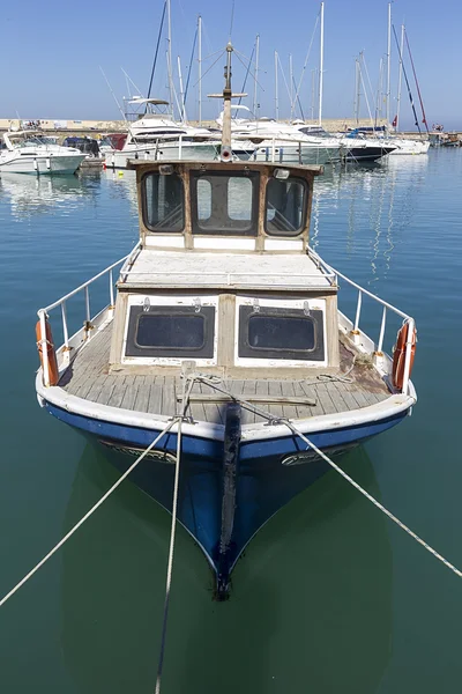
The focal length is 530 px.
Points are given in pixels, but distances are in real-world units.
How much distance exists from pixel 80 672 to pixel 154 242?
6253 mm

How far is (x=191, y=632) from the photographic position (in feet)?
18.8

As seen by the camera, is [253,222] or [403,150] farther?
[403,150]

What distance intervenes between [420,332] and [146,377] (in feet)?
28.6

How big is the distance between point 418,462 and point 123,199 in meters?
33.9

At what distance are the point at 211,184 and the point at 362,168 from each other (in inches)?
2209

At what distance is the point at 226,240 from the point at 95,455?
413cm

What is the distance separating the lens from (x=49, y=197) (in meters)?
38.5

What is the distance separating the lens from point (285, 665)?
5445 mm

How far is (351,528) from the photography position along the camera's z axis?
7.13 m

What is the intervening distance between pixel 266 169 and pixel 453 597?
6.46m

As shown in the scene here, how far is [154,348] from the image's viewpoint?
7.08 m

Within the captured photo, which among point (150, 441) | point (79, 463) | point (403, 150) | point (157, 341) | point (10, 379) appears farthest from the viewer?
point (403, 150)

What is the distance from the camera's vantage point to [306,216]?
886cm

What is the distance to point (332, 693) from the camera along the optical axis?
5.24 meters

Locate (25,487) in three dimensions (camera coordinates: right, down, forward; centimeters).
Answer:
(-301, 206, 780)

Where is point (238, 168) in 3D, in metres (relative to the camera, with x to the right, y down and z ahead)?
(0.12, -2.84, 8.45)

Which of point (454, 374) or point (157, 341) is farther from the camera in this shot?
point (454, 374)

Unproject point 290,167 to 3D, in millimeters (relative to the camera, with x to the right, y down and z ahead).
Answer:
(933, -2818, 8328)

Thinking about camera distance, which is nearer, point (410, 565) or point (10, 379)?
point (410, 565)

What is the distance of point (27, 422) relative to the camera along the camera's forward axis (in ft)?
30.7

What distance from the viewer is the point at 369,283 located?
17391 mm

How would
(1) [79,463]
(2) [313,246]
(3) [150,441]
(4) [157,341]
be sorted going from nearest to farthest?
1. (3) [150,441]
2. (4) [157,341]
3. (1) [79,463]
4. (2) [313,246]
